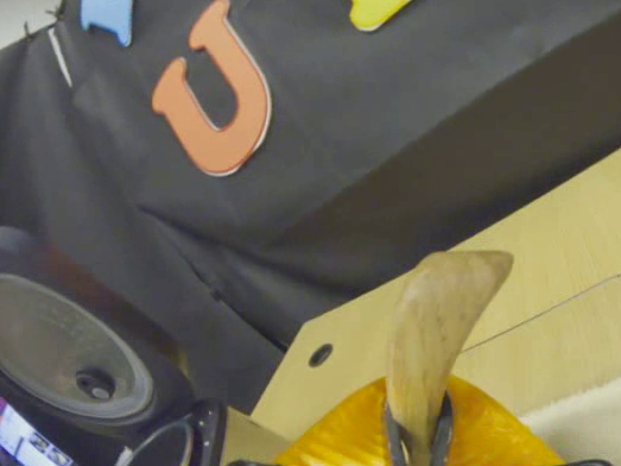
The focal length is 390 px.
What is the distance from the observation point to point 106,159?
3.097 ft

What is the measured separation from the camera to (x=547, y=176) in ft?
1.586

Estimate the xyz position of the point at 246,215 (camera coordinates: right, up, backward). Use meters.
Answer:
(-0.131, 0.040, -0.786)

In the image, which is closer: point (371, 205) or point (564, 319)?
point (564, 319)

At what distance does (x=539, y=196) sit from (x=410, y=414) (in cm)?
53.6

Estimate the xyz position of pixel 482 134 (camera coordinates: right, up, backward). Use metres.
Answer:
(0.231, 0.156, -0.481)

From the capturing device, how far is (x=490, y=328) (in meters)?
0.354

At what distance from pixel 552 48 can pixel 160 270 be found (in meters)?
0.982

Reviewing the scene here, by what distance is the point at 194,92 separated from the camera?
70.0cm

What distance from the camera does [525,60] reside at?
385mm

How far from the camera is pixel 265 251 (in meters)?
0.834

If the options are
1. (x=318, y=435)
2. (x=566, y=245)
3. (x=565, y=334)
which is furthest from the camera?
(x=566, y=245)

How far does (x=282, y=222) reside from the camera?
2.469 feet

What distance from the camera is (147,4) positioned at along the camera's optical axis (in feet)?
2.136

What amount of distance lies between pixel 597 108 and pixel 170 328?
3.406 ft

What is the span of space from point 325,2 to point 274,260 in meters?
0.580

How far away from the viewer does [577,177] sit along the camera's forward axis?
1.426ft

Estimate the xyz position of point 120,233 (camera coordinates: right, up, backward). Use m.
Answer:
(-0.508, -0.002, -0.939)

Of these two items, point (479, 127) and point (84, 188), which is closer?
point (479, 127)

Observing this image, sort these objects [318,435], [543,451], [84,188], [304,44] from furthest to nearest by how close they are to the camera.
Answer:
[84,188] → [304,44] → [318,435] → [543,451]

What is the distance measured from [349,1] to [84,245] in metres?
0.871

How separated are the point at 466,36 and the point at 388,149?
0.220 metres

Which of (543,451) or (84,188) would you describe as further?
(84,188)
